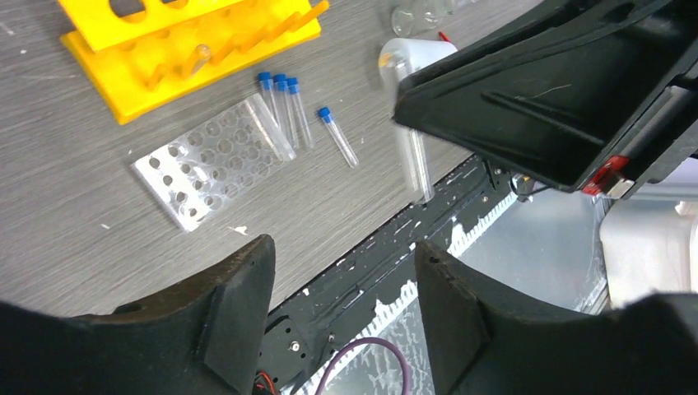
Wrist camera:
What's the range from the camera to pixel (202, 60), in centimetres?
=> 27.6 centimetres
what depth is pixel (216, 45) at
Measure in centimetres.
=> 34.4 centimetres
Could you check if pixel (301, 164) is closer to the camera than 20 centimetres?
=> no
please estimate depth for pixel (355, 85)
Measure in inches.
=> 17.9 inches
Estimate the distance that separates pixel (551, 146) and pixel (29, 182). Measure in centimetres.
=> 36.6 centimetres
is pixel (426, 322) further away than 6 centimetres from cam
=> yes
